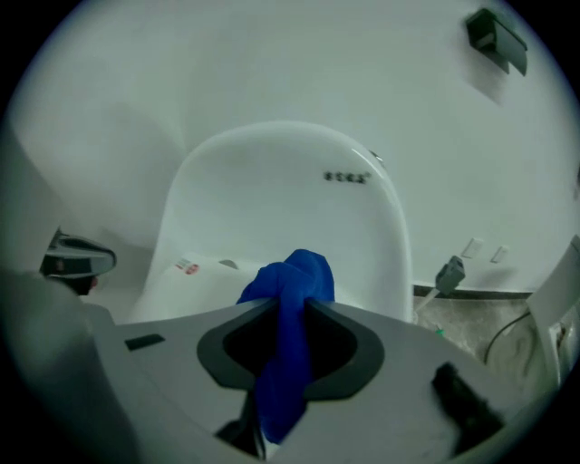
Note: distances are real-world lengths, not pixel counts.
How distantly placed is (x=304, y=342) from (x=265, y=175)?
0.582ft

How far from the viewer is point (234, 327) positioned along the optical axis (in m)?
0.056

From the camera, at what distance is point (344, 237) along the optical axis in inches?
6.03

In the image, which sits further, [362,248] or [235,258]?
[235,258]

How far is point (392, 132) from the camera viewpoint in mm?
239

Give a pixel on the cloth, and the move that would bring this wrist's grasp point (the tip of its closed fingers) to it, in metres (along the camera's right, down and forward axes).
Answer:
(288, 308), offset (0.004, 0.007, -0.010)

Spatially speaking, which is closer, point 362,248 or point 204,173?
point 362,248

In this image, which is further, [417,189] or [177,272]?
[417,189]

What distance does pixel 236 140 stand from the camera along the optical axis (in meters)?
0.153

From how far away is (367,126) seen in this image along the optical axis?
0.251 m

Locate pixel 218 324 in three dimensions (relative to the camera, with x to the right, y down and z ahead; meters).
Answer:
(-0.037, 0.047, 0.056)

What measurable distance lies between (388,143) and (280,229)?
0.327 m

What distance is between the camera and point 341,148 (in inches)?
4.98

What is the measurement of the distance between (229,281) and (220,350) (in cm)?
13.9

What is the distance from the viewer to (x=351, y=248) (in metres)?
0.153

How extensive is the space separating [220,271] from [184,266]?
0.071 metres

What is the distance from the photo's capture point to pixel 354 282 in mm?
158

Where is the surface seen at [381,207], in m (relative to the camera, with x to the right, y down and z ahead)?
(0.093, -0.024, 0.125)
